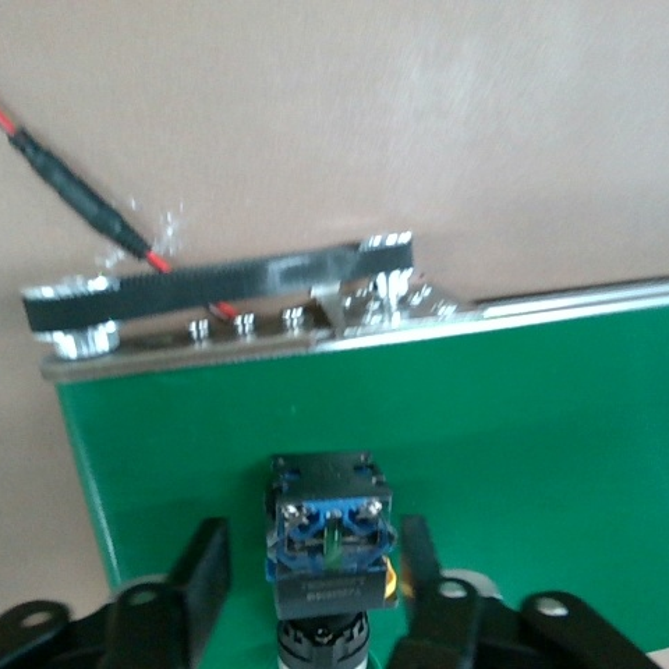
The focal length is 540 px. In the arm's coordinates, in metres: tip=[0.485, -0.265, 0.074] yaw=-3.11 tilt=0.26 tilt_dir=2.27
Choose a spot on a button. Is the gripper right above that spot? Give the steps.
Button: at (331, 537)
Where the gripper would land: (314, 544)
Error right in the image: about 0.003 m
Error up in the image: about 0.017 m
Image right, in the arm's axes = (cos(yaw), sin(yaw)) = (cos(-3.11), sin(-3.11)) = (-1.000, -0.032)
Image up, in the arm's axes = (-sin(yaw), cos(yaw)) = (0.032, -1.000)
Move = error right * image right + error up * image up = 0.003 * (-1.000, -0.032) + 0.017 * (0.032, -1.000) = (-0.002, -0.017) m
Goal = tip + move = (0.485, -0.265) + (-0.002, -0.017) = (0.483, -0.282) m
Length of the move = sqrt((-0.002)^2 + (-0.017)^2) = 0.017 m
Lined up (within 0.02 m)? 0.017 < 0.02, so yes
